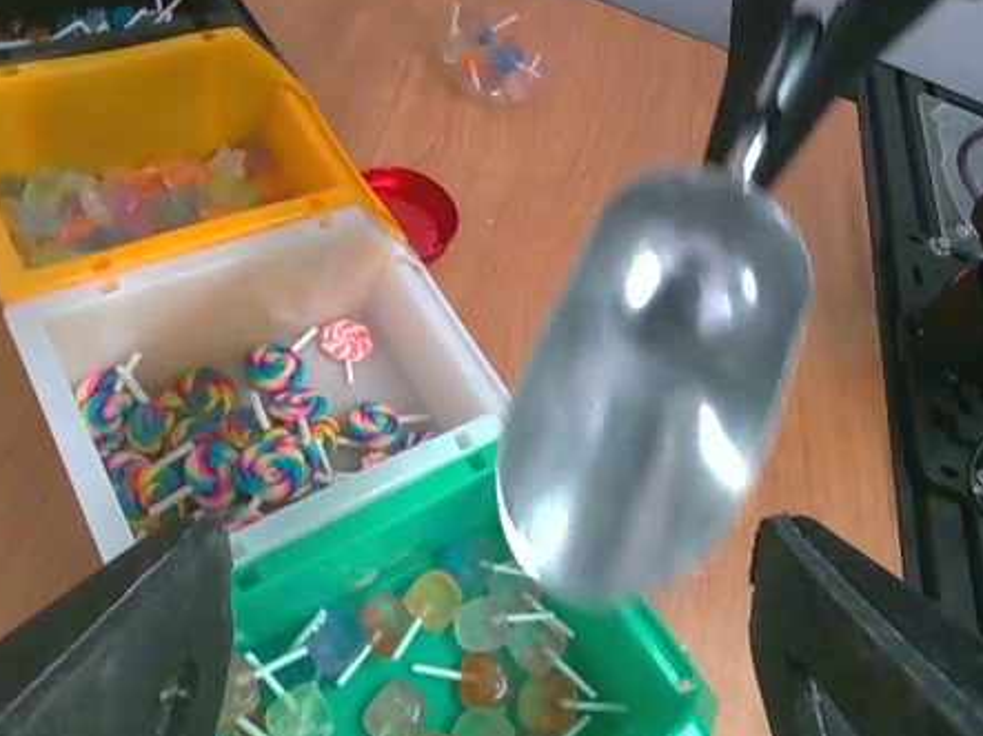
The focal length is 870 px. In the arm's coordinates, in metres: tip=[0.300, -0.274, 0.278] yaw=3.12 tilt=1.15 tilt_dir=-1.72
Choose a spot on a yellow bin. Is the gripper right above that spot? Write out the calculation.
Yellow bin: at (120, 89)
Going straight down, the gripper lands: below the image
Gap right in the image ≈ -0.124 m
Gap up in the image ≈ 0.283 m
Image right, in the arm's axes = (cos(yaw), sin(yaw)) = (cos(3.12), sin(3.12)) = (-1.000, 0.022)
Image up, in the arm's axes = (-sin(yaw), cos(yaw)) = (-0.022, -1.000)
Move = gap right · image right + gap up · image up = -0.124 · (-1.000, 0.022) + 0.283 · (-0.022, -1.000) = (0.118, -0.286) m
Goal = tip + move = (0.300, -0.274) + (0.118, -0.286) = (0.418, -0.560) m
Length of the move = √(0.118² + (-0.286)²) = 0.309 m
Lined up (within 0.02 m)? 0.309 ≥ 0.02, so no
